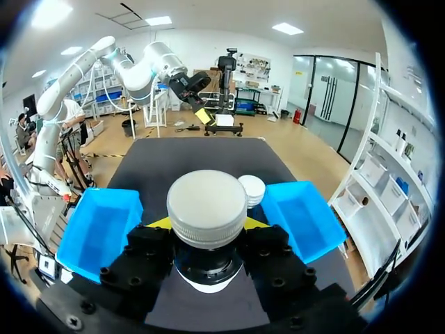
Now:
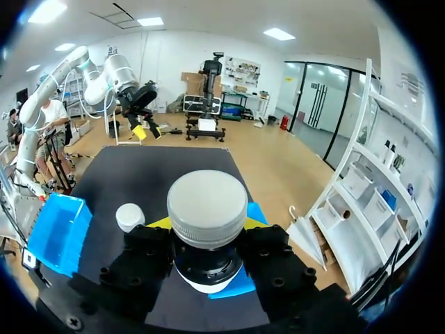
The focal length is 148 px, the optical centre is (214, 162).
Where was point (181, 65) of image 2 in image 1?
[193, 63]
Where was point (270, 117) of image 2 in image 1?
[282, 111]
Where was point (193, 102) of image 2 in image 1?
[208, 99]
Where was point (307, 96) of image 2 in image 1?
[318, 89]
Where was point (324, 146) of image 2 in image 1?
[337, 138]
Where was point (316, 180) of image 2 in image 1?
[331, 172]
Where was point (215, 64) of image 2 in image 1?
[229, 60]
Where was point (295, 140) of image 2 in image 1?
[309, 133]
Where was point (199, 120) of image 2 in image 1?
[217, 115]
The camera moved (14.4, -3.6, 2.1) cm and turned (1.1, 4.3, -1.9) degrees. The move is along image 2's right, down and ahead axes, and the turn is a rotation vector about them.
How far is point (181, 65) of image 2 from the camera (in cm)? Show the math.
Same point in image 1: (193, 63)
Lens distortion: too large to triangulate
Depth ≈ 330.1 cm
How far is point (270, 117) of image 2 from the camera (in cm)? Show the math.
Same point in image 1: (282, 111)
Lens distortion: too large to triangulate
Depth ≈ 415.2 cm
